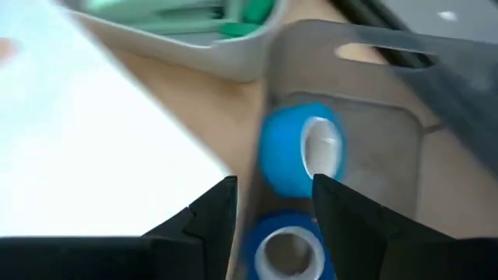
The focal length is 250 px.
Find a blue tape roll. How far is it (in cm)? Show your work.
Position in the image: (303, 141)
Opposite edges: (302, 105), (302, 197)
Size in pixels = 197 − 105 = 92 px
Actual size ≈ 6.5 cm
Distance from the camera = focal length × actual size / size in pixels = 250 × 6.5 / 92 = 17.7 cm
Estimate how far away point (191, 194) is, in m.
0.13
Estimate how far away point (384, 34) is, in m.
0.14
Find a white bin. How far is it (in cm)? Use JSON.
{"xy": [230, 58], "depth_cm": 16.4}
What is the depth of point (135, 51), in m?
0.21
